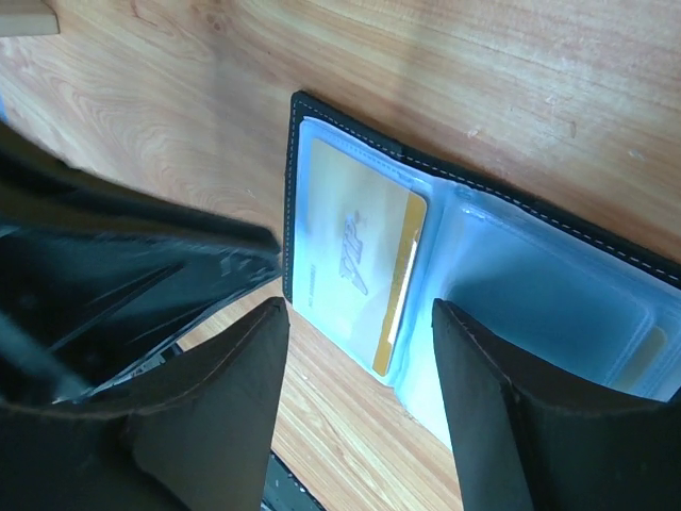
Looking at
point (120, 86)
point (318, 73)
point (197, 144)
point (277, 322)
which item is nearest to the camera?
point (277, 322)

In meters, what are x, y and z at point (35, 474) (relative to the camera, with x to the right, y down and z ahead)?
(-0.028, 0.020, 0.043)

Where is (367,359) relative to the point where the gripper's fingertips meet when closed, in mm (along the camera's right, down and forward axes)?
(9, 26, 40)

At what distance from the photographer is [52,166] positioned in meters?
0.163

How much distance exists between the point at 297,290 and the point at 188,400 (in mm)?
142

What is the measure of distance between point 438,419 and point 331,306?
2.48 inches

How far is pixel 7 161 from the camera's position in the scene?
0.501 ft

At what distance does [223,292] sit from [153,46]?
0.495 ft

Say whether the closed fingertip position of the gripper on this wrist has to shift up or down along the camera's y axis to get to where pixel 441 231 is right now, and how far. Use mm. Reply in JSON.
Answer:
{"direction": "up", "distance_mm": 25}

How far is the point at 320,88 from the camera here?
0.166 m

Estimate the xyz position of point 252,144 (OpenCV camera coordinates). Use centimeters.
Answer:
(-3.9, -5.0, 20.9)

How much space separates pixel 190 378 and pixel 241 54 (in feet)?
0.499

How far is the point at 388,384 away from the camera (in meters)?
0.187

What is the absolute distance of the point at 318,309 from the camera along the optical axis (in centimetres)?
20.5

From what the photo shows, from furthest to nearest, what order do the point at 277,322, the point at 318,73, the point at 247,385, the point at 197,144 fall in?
the point at 197,144
the point at 318,73
the point at 277,322
the point at 247,385

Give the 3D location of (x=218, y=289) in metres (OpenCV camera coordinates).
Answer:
(-0.044, 0.012, 0.170)

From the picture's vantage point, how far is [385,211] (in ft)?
0.502

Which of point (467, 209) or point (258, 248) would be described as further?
point (258, 248)

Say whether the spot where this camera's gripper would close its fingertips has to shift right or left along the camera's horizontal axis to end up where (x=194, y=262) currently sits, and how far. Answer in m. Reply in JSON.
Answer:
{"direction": "left", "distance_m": 0.053}

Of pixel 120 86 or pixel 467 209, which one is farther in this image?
pixel 120 86

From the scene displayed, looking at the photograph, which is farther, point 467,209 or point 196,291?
point 196,291

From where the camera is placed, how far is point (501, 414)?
0.078 m

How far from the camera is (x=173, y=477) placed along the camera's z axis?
64mm

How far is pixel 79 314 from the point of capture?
157 mm

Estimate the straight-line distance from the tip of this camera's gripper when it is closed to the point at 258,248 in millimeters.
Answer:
42

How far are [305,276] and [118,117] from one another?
0.194 metres

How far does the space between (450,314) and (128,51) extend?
241mm
